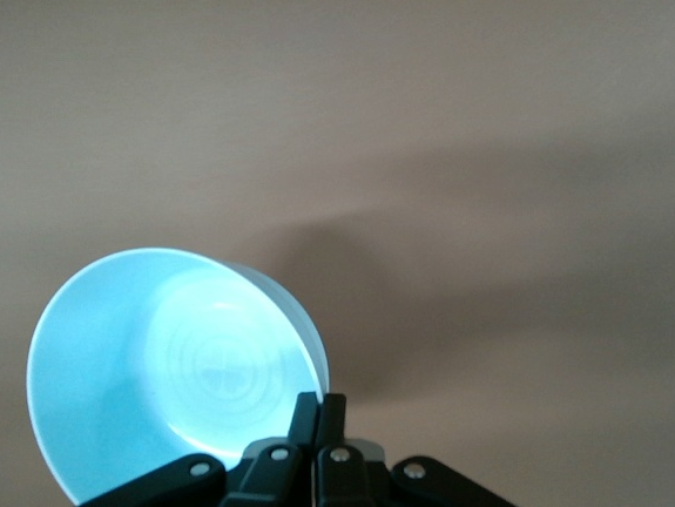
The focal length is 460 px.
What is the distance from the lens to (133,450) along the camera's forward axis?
191 millimetres

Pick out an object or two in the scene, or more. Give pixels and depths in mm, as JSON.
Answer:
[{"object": "blue bowl", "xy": [169, 372], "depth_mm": 208}]

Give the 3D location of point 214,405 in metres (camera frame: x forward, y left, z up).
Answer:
(0.209, 0.056, -0.070)

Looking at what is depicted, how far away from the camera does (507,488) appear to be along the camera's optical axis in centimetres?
28.4

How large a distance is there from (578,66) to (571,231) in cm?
8.5

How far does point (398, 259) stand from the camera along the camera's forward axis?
25.6 cm

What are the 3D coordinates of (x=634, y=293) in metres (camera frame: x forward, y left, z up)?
(0.246, -0.166, -0.023)

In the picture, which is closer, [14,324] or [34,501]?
[14,324]

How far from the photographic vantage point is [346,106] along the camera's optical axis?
0.793 ft

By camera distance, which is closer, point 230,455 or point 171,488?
point 171,488

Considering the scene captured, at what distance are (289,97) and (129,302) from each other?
13.1 cm

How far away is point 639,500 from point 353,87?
30.5 cm

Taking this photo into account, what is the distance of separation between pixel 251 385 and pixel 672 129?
9.62 inches

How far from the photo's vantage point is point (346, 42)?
0.769ft

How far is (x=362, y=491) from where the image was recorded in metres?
0.099

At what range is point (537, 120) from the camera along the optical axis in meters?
0.231

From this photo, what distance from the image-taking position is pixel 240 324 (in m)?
0.205

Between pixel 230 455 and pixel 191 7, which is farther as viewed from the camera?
pixel 191 7
